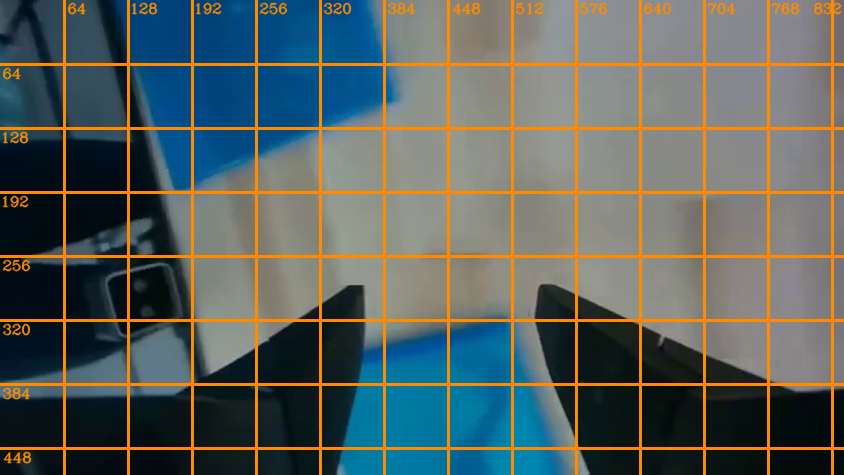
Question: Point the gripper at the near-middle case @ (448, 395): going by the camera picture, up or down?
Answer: down

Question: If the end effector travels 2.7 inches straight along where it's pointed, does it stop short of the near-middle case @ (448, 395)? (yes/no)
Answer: yes

